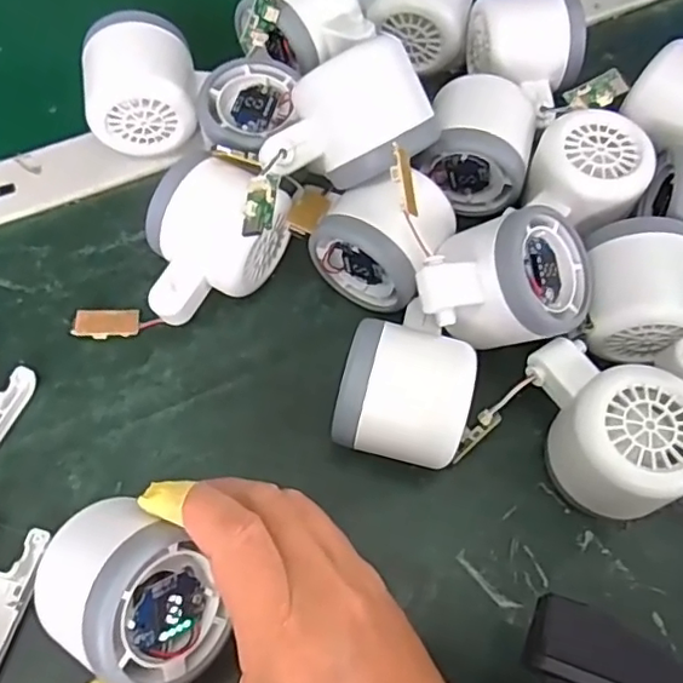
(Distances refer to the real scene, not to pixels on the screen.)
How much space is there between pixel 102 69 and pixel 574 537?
0.331 metres

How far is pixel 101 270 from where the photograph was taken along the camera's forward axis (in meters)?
0.363

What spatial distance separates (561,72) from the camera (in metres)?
0.383

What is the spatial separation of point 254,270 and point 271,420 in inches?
2.98

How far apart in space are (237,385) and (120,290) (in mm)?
84

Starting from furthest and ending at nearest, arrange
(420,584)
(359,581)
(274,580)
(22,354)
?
(22,354)
(420,584)
(359,581)
(274,580)

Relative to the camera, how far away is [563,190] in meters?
0.340

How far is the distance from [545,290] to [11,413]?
10.08 inches

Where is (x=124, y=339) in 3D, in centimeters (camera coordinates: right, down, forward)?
(-11.1, -0.1, 34.6)

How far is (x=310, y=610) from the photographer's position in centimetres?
21.6

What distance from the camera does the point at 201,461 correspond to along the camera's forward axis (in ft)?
1.070

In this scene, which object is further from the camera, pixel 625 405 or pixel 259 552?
pixel 625 405

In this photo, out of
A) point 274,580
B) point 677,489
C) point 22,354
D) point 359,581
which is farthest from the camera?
point 22,354

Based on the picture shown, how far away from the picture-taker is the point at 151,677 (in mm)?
230

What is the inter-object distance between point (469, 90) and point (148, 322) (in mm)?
211

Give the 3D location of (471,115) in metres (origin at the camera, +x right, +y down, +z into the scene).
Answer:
(0.069, -0.119, 0.356)

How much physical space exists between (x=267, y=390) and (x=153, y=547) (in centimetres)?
12.3

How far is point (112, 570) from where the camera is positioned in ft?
0.730

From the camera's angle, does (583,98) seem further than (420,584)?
Yes

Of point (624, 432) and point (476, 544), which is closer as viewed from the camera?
point (624, 432)

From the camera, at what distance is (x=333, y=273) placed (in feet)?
1.154

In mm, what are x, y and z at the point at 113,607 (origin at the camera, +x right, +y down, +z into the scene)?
(-73, 86, 217)

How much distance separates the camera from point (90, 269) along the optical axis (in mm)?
362
